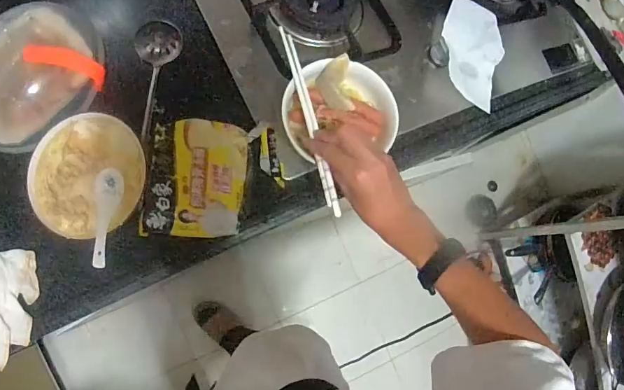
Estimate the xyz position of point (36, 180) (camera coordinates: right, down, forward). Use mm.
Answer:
(-367, -31, 494)

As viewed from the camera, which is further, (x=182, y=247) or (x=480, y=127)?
(x=480, y=127)

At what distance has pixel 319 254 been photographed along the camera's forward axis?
4.500 ft

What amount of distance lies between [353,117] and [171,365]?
972mm

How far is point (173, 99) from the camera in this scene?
574 mm

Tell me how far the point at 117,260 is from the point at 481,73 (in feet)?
2.087

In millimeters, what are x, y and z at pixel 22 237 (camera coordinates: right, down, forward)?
(-401, 49, 499)

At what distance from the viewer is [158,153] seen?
0.537m

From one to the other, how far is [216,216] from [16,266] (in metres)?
0.298

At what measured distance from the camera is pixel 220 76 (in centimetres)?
58.7

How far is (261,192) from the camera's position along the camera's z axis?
571 millimetres

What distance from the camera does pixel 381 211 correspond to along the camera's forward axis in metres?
0.459

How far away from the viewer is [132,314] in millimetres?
1128

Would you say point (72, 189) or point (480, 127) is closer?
point (72, 189)

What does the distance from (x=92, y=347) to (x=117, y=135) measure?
0.860 metres

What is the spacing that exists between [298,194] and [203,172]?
132 millimetres

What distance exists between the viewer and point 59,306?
0.498 m

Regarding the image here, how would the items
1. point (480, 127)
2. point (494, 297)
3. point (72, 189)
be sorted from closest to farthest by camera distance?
point (494, 297) → point (72, 189) → point (480, 127)

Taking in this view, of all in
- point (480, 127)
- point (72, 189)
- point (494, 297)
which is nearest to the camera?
point (494, 297)

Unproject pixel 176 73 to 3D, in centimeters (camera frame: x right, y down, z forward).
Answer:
(-19.0, -17.9, 58.0)

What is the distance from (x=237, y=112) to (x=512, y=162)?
4.220 feet

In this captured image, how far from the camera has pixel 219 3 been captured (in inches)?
23.81

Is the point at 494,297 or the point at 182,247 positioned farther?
the point at 182,247
